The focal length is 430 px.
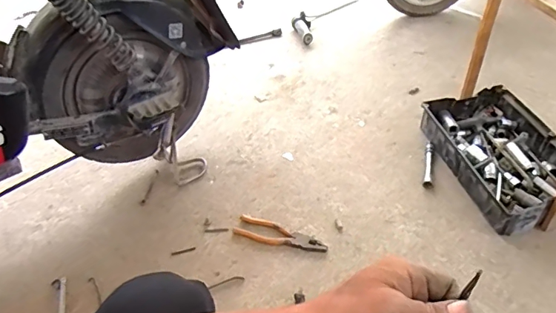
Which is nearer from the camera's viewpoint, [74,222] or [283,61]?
[74,222]

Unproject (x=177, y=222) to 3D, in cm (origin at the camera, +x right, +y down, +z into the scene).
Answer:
(-20.5, 13.5, 88.1)

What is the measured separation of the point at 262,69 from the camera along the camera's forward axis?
4.041 feet

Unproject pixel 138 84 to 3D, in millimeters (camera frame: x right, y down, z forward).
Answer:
(-251, -130, 776)

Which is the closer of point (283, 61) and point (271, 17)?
point (283, 61)

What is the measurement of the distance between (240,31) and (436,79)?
602 millimetres

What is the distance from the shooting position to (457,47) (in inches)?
48.56

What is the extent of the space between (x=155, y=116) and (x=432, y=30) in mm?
937

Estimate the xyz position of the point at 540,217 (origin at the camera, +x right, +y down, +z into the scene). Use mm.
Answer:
(477, 111, 786)

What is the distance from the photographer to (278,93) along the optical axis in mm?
1154

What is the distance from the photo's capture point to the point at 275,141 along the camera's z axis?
3.370 feet

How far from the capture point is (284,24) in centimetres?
136.1

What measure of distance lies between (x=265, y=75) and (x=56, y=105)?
581 mm

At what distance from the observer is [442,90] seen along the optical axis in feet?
3.65

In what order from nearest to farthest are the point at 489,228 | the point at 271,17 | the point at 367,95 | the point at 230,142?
the point at 489,228 → the point at 230,142 → the point at 367,95 → the point at 271,17

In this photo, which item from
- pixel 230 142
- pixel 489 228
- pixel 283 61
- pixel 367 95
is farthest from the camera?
pixel 283 61

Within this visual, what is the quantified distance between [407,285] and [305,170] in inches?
25.64

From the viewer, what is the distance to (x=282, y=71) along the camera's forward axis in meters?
1.22

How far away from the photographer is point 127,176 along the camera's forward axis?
3.144 ft

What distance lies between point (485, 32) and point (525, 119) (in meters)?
0.23

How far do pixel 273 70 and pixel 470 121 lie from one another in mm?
541

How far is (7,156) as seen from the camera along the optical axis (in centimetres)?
70.9
